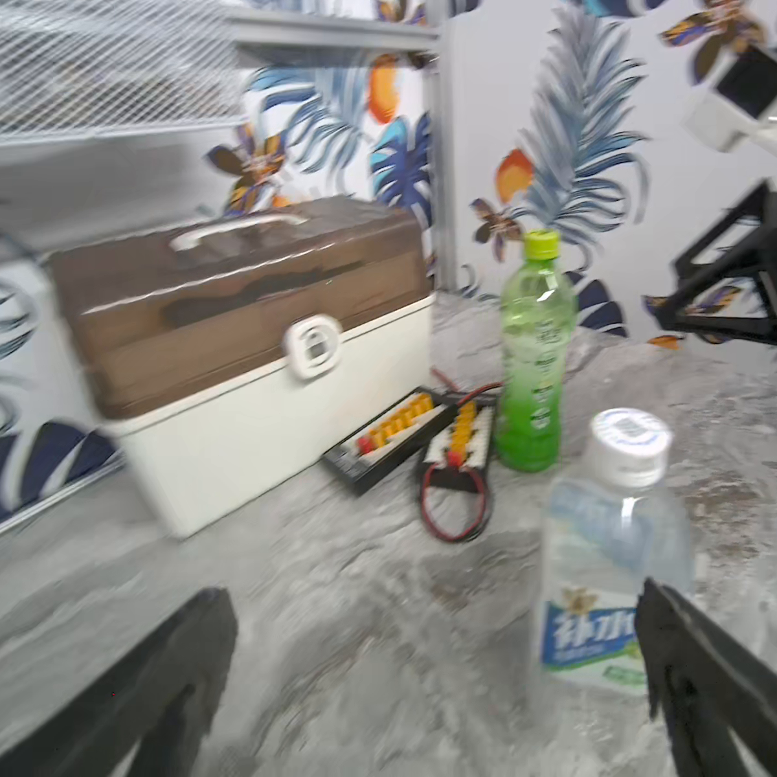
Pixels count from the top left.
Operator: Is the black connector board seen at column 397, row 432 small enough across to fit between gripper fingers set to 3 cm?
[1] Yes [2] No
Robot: [2]
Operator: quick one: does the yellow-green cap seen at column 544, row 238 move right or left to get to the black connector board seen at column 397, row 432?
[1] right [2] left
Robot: [2]
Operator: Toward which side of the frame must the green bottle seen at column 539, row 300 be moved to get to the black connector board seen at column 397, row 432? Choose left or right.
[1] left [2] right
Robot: [1]
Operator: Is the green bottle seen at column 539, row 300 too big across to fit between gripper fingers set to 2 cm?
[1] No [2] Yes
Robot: [2]
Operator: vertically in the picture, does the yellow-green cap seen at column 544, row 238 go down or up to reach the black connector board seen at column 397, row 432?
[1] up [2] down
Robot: [2]
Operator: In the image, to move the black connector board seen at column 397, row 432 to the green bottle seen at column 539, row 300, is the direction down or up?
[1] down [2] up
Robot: [2]
